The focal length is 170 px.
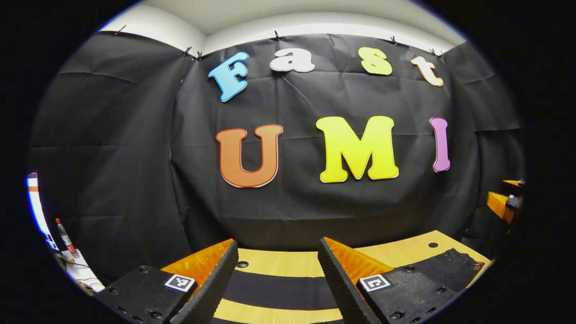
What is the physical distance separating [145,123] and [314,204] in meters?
0.780

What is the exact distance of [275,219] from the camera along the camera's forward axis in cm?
56.3

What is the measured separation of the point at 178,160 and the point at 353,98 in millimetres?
763

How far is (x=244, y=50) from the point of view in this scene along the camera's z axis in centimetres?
68.9

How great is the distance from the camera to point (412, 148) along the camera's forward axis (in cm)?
51.7

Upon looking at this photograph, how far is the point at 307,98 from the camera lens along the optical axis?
1.976 ft

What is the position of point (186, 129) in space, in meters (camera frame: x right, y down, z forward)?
(-0.437, -0.170, 0.620)

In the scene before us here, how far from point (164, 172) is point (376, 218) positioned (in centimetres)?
87.1

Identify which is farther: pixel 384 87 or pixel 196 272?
pixel 384 87

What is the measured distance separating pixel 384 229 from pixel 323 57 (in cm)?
86.2

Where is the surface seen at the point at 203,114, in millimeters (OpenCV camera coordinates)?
(-365, -245, 642)

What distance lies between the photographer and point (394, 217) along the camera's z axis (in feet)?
1.696

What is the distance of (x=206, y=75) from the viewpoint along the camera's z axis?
0.679 metres

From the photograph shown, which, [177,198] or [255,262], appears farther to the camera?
[177,198]

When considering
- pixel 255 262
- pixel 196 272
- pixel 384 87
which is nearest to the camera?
pixel 196 272

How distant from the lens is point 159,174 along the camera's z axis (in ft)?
1.786

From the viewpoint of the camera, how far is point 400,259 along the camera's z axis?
38.5cm

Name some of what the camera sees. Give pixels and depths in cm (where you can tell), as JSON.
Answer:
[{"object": "light wooden table", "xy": [403, 251], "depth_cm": 42.4}, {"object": "jeans", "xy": [283, 291], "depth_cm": 29.1}, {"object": "red-capped marker", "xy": [65, 238]}]
